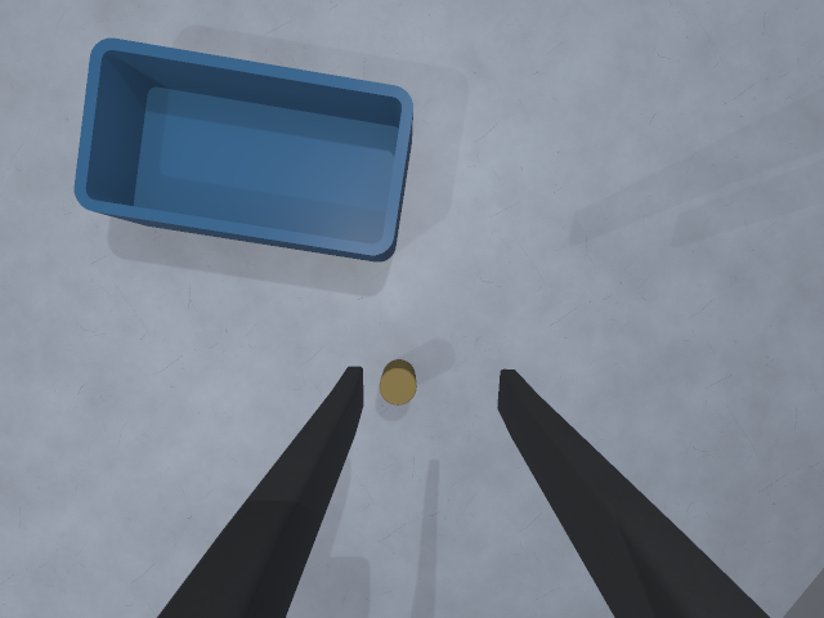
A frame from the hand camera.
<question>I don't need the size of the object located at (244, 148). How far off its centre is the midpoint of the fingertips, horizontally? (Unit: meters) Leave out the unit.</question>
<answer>0.197</answer>
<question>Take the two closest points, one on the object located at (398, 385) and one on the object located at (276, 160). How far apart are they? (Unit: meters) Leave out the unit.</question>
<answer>0.088</answer>
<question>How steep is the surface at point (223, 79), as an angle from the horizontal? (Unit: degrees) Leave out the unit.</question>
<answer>90</answer>
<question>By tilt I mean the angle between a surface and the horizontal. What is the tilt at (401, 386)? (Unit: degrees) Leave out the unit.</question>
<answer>0</answer>
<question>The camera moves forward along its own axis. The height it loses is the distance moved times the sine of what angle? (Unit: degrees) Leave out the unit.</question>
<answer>88</answer>
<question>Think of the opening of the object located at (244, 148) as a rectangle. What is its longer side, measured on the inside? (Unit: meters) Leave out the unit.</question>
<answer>0.218</answer>
